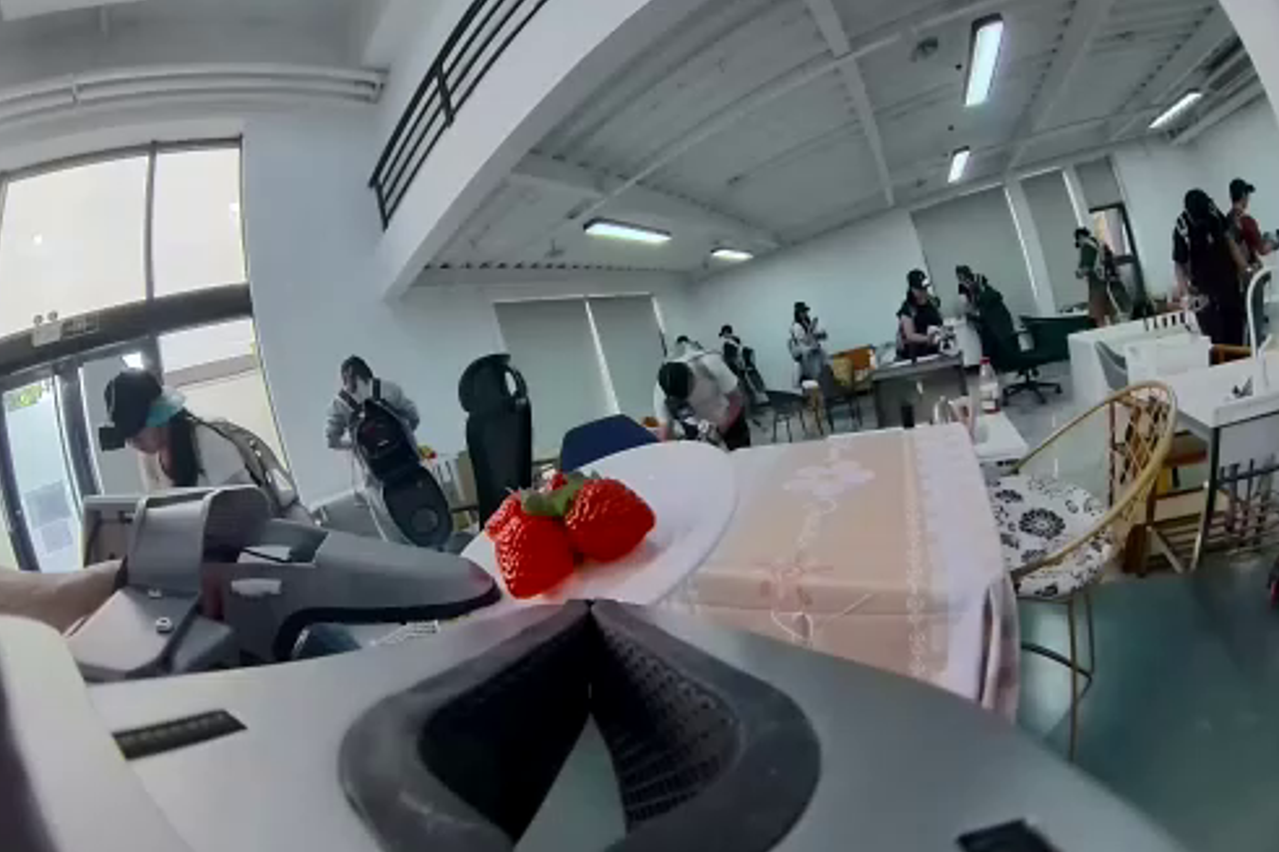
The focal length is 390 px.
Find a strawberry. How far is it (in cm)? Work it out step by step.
Location: (610, 519)
Endpoints: (566, 519), (652, 519)
Size in pixels = 652 − 566 = 86 px
Physical size ≈ 3.4 cm
Distance = focal length × physical size / size in pixels = 390 × 3.4 / 86 = 15.4 cm
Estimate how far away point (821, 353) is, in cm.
488.1
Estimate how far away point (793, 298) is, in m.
5.103
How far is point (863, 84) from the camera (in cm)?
189.4
